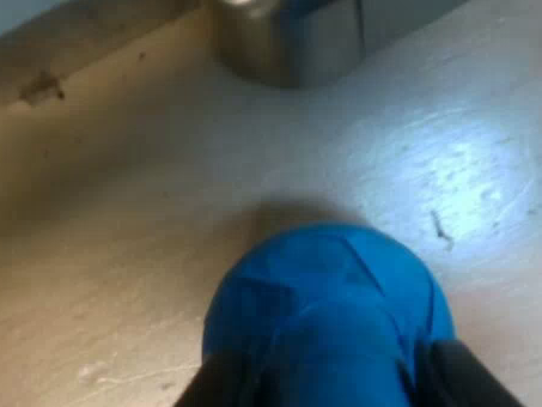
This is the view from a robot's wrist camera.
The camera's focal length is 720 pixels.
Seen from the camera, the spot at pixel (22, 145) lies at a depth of 7 inches.
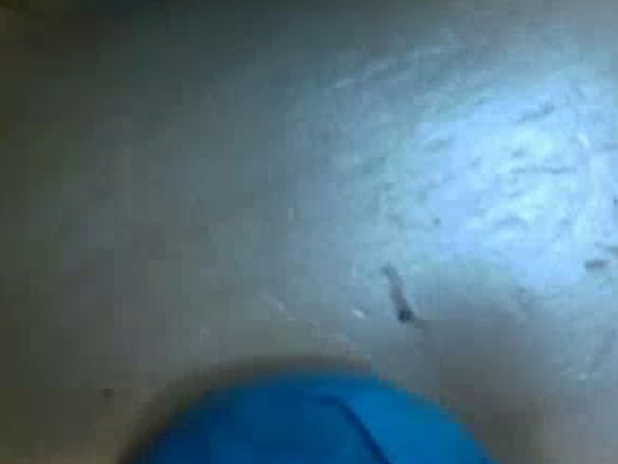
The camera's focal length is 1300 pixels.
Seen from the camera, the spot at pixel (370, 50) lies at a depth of 6 inches.
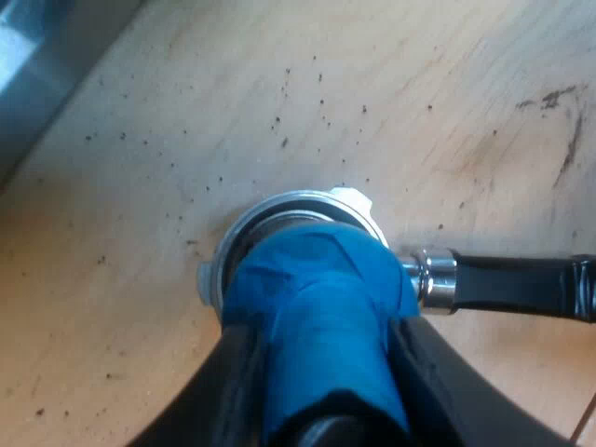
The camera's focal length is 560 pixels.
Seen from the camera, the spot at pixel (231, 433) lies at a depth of 4 inches.
